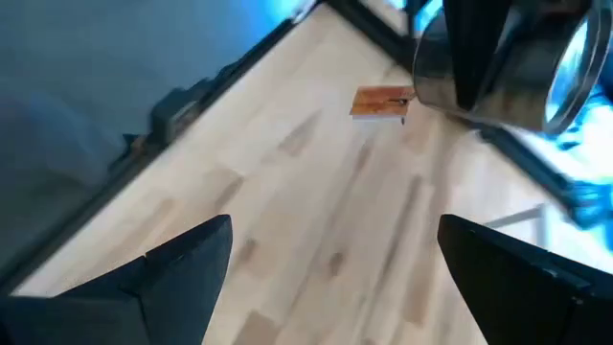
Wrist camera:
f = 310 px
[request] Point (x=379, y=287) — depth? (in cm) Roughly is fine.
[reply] approximately 41 cm
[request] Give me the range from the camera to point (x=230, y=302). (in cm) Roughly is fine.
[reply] approximately 33 cm
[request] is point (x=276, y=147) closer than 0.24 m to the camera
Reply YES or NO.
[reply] NO
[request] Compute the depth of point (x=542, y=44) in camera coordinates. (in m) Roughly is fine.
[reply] approximately 0.16 m
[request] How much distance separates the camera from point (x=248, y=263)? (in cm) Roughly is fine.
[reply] approximately 35 cm
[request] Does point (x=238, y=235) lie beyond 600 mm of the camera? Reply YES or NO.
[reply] NO
